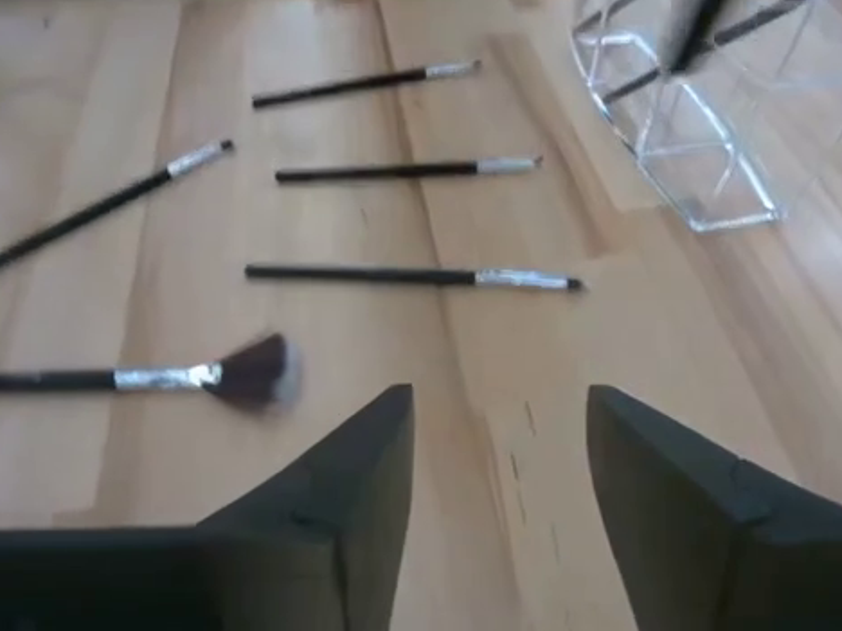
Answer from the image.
Operator: For which would a laser rangefinder at the camera measure a shorter light flight time: the brush handle at 53,380 or the thin makeup brush at 448,71?
Robot: The brush handle.
Operator: If a crop box centered on the brush handle at 53,380 were slid until it was centered on the thin makeup brush at 448,71, would it slide right or left?
Robot: Right.
Operator: If an object sitting exactly at the photo's centre swapped places with the brush handle at 53,380, which way would that object move, left or right?
Robot: Left.
Operator: If a point cloud filter discards everything beyond a cutoff distance, which of the brush handle at 53,380 or the thin makeup brush at 448,71 could survive while the other is cut?
Robot: The brush handle.
